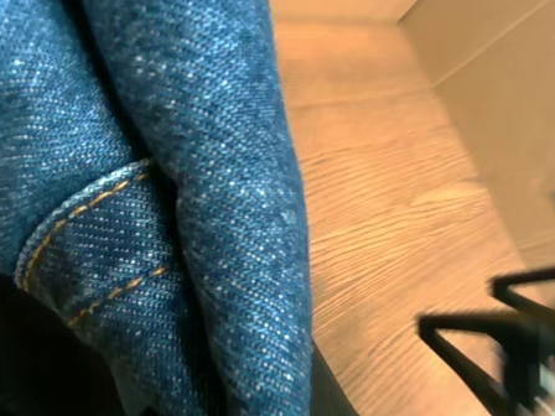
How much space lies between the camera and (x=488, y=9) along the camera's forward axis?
82.9 cm

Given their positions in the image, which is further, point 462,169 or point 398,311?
point 462,169

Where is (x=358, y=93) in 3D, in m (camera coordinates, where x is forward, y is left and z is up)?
(0.747, -0.147, 0.210)

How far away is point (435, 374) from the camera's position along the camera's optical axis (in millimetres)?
612

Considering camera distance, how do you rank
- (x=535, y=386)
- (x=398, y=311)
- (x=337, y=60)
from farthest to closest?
1. (x=337, y=60)
2. (x=398, y=311)
3. (x=535, y=386)

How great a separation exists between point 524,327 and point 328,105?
54.0cm

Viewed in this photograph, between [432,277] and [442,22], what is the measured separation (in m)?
0.568

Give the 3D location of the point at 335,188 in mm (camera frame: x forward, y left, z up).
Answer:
(629, -87, 30)

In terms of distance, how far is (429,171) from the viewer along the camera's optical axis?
30.92 inches

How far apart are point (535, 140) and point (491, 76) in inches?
6.24

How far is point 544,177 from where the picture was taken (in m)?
0.828

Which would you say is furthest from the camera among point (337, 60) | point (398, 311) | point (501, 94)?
point (501, 94)

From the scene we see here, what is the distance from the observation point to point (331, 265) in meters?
0.572

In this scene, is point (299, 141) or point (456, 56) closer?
point (299, 141)

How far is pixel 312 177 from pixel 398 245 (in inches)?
7.30

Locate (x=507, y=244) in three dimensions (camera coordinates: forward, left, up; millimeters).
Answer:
(849, -467, -75)

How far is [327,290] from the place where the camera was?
55.4 cm

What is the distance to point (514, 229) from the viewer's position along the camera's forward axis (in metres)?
0.879

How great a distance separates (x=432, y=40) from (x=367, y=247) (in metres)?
0.561

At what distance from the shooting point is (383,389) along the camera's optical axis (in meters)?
0.549

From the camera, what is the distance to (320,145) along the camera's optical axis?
0.644 m

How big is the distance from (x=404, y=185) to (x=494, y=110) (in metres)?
0.312

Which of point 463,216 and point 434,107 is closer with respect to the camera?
point 463,216
